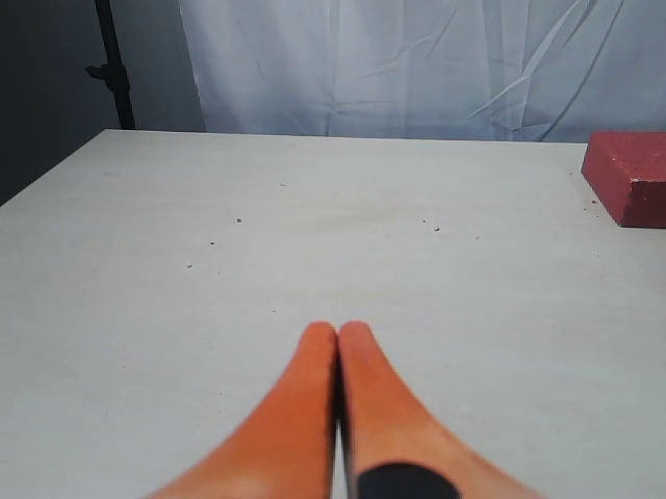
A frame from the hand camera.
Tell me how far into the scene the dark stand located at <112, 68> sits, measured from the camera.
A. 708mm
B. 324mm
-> A
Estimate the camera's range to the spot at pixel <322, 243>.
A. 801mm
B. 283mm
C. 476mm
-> C
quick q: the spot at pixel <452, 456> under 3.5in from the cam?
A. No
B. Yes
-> B
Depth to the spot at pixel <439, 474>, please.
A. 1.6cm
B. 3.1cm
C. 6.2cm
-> C
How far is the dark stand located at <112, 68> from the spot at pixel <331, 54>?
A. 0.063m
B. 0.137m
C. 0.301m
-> C
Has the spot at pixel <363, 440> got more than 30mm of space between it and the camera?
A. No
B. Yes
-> B
